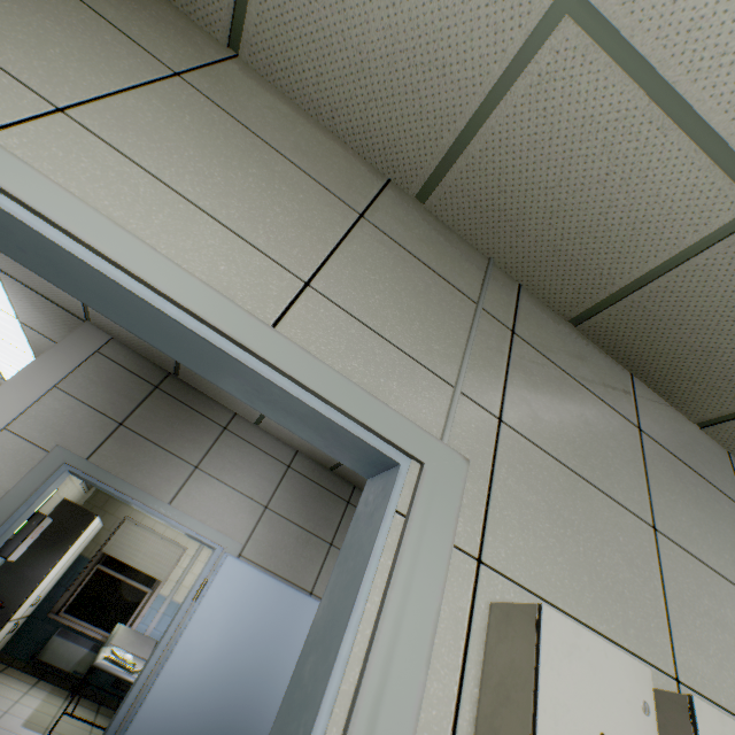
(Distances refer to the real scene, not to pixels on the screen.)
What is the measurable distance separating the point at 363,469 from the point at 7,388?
3.79m

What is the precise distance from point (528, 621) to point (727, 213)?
1594 millimetres

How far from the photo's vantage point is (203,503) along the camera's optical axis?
11.7ft

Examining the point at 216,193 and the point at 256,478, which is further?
the point at 256,478

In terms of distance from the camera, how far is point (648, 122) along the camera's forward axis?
1265 mm

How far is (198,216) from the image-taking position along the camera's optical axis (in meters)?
1.08

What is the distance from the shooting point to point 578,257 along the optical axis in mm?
1661

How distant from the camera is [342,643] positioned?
2.50 ft

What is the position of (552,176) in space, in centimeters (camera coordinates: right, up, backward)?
(74, 77, -147)

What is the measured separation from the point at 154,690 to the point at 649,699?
339cm

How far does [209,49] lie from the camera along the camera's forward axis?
149cm

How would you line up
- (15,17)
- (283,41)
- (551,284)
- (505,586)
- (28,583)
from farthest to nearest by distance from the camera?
1. (28,583)
2. (551,284)
3. (283,41)
4. (15,17)
5. (505,586)

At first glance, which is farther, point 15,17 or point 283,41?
point 283,41

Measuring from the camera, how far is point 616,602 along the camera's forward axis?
1.18 metres

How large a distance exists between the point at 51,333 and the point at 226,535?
10.6 feet

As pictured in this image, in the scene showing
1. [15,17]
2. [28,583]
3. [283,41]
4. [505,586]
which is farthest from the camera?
[28,583]

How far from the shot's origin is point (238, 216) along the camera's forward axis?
1.16 meters

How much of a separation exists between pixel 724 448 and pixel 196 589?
4024 mm

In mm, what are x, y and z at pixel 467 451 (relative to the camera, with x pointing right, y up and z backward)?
(319, -268, -1166)

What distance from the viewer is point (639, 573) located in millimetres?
1290

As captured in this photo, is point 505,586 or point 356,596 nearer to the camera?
point 356,596

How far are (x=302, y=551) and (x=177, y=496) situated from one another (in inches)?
53.4

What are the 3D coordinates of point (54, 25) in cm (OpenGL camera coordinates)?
(-98, 107, -115)
